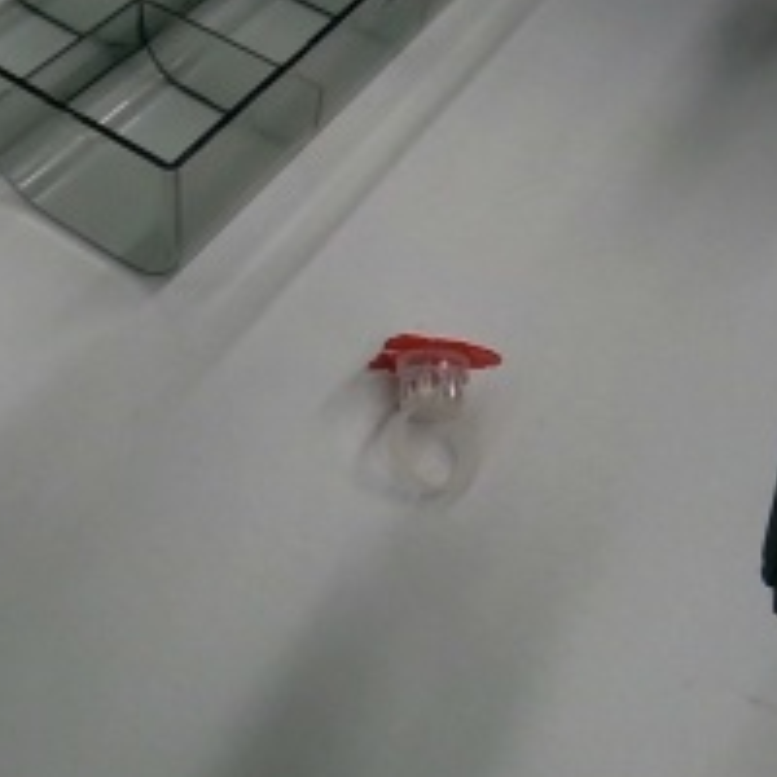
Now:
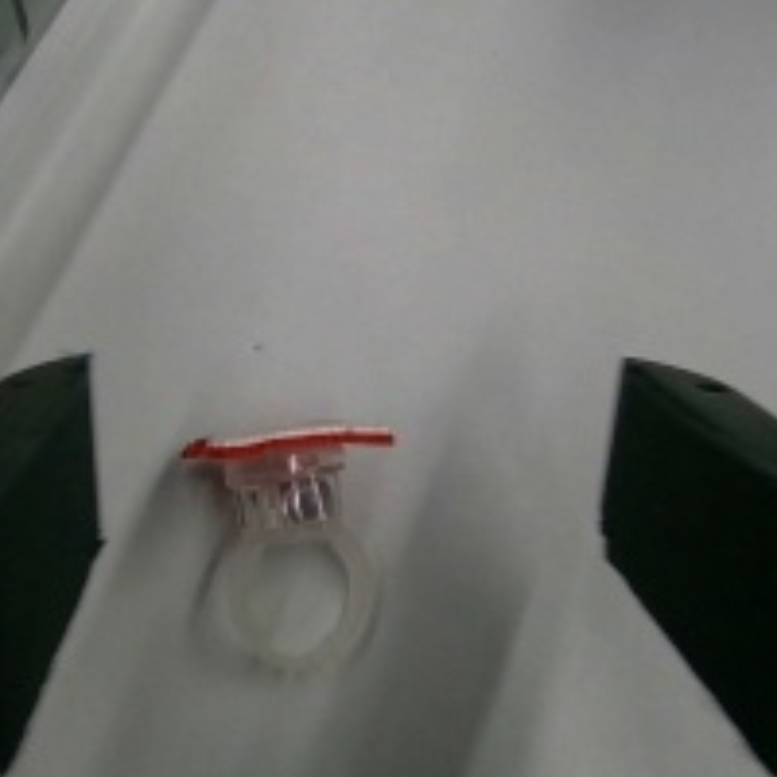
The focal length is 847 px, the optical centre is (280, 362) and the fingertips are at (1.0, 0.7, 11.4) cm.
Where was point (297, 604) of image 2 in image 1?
[425, 463]
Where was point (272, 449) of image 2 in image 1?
[434, 348]
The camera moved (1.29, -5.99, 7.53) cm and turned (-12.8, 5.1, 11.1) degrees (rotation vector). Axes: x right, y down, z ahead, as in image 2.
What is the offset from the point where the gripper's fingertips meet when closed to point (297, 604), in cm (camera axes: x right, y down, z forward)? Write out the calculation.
Match in image 1: (425, 463)
Lens distortion: small
With the camera's turn undone = (425, 463) rotated by (12.8, -5.1, -11.1) degrees = (347, 252)
Shift in y = 252 − 604 = -352 px
Pixels from centre = 252 − 362 = -110 px
Depth = (focal length × move down − pixels from centre × move ahead) ÷ shift = (847 × (-5.99) − (-110) × 7.53) ÷ (-352) = (-5073.53 − (-828.3)) ÷ (-352) = -4245.23 ÷ (-352) = 12.1 cm
Right of the camera = (x − centre x) × depth ÷ focal length = (297 − 280) × 12.1 ÷ 847 = 0.2 cm
Down from the camera = (y − centre y) × depth ÷ focal length = (604 − 362) × 12.1 ÷ 847 = 3.5 cm
From the fingertips = (right, down, depth) − fingertips = (0.2, 3.5, 12.1) − (1.0, 0.7, 11.4) = (-0.8, 2.8, 0.7) cm
If I closed now, would that point be between the fingertips? no
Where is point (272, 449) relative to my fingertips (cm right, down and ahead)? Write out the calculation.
Match in image 1: (434, 348)
Lens distortion: small
With the camera's turn undone = (434, 348) rotated by (12.8, -5.1, -11.1) degrees = (337, 134)
Shift in y = 134 − 449 = -315 px
Pixels from centre = 134 − 362 = -228 px
Depth = (focal length × move down − pixels from centre × move ahead) ÷ shift = (847 × (-5.99) − (-228) × 7.53) ÷ (-315) = (-5073.53 − (-1716.84)) ÷ (-315) = -3356.69 ÷ (-315) = 10.7 cm
Right of the camera = (x − centre x) × depth ÷ focal length = (272 − 280) × 10.7 ÷ 847 = -0.1 cm
Down from the camera = (y − centre y) × depth ÷ focal length = (449 − 362) × 10.7 ÷ 847 = 1.1 cm
From the fingertips = (right, down, depth) − fingertips = (-0.1, 1.1, 10.7) − (1.0, 0.7, 11.4) = (-1.1, 0.4, -0.7) cm
If I closed now, would that point be between the fingertips? yes
